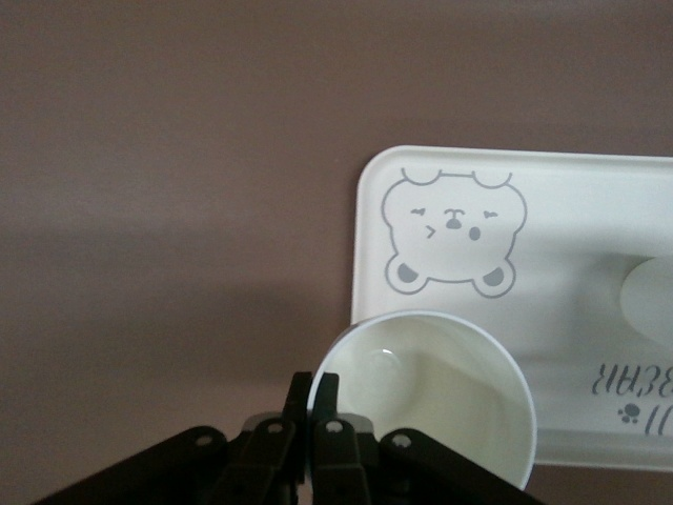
<question>distance from camera to the spot at 74,101 (cm)? No need to be exact.</question>
<answer>29</answer>
<question>Report the depth value at the spot at 96,382. In cm, please. No need to be exact.</question>
<answer>31</answer>
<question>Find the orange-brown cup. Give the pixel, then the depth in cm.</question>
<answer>not visible</answer>
<question>Give the pixel coordinates of the tray.</question>
<answer>588,210</answer>
